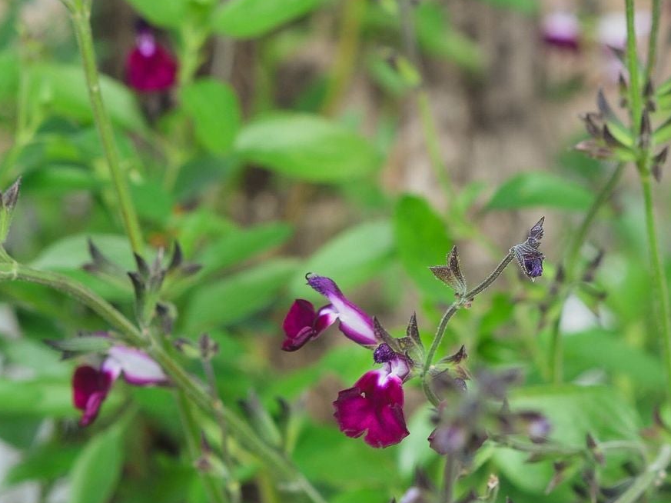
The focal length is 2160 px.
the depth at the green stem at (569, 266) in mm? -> 582
